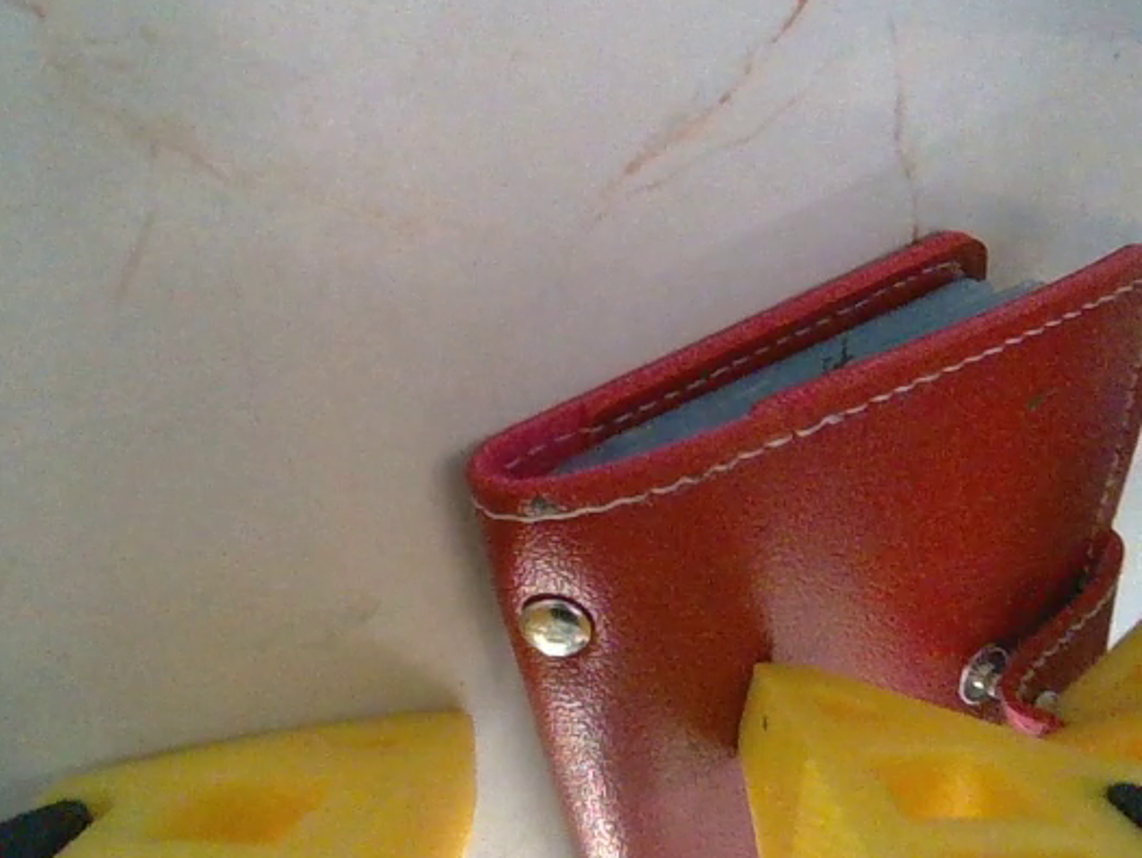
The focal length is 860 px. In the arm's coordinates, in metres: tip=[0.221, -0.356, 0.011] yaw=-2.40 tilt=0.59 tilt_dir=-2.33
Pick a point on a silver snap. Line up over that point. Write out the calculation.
Silver snap: pixel (556, 626)
Where the gripper would land: (593, 703)
Error right in the picture ≈ -0.010 m
Error up in the picture ≈ 0.021 m
Picture right, in the arm's axes = (cos(yaw), sin(yaw)) = (cos(-2.40), sin(-2.40)) = (-0.737, -0.675)
Picture up, in the arm's axes = (-sin(yaw), cos(yaw)) = (0.675, -0.737)
Move = error right * picture right + error up * picture up = -0.010 * (-0.737, -0.675) + 0.021 * (0.675, -0.737) = (0.022, -0.009) m
Goal = tip + move = (0.221, -0.356) + (0.022, -0.009) = (0.243, -0.365) m
Length of the move = sqrt(0.022^2 + (-0.009)^2) = 0.024 m
Lined up before moving (within 0.02 m)? 0.024 >= 0.02, so no
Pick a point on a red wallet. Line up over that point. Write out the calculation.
Red wallet: pixel (893, 526)
Where the gripper would land: (593, 703)
Error right in the picture ≈ 0.025 m
Error up in the picture ≈ 0.022 m
Picture right, in the arm's axes = (cos(yaw), sin(yaw)) = (cos(-2.40), sin(-2.40)) = (-0.737, -0.675)
Picture up, in the arm's axes = (-sin(yaw), cos(yaw)) = (0.675, -0.737)
Move = error right * picture right + error up * picture up = 0.025 * (-0.737, -0.675) + 0.022 * (0.675, -0.737) = (-0.004, -0.033) m
Goal = tip + move = (0.221, -0.356) + (-0.004, -0.033) = (0.217, -0.389) m
Length of the move = sqrt((-0.004)^2 + (-0.033)^2) = 0.033 m
Lined up before moving (within 0.02 m)? 0.033 >= 0.02, so no
